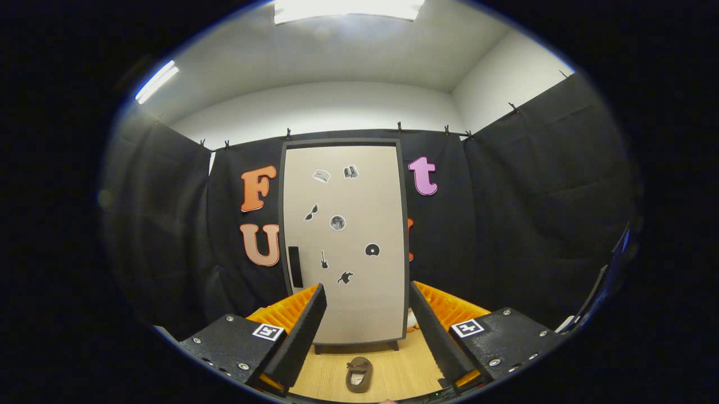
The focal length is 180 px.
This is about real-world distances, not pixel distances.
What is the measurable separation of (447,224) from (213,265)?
5.148 feet

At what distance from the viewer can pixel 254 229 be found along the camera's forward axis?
964 mm

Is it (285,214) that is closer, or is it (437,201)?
(285,214)

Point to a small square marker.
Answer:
(268, 331)

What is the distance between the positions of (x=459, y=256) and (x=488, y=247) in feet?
0.706

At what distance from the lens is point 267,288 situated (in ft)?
3.013

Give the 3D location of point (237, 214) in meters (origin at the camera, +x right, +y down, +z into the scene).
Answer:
(-0.816, 0.035, 0.986)

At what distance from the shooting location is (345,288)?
48.7 centimetres

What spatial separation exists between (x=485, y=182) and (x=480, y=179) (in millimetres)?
40

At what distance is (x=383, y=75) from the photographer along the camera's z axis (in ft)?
5.005

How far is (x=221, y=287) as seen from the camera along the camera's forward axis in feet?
2.708

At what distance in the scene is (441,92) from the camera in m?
1.674

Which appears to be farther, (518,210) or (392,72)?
(392,72)

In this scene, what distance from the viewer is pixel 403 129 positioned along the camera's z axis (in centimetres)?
114.2

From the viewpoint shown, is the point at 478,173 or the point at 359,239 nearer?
the point at 359,239

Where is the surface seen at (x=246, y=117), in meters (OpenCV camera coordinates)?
(-1.222, -1.095, 1.386)

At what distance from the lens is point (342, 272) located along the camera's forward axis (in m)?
0.489

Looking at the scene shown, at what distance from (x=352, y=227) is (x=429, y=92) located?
2180mm
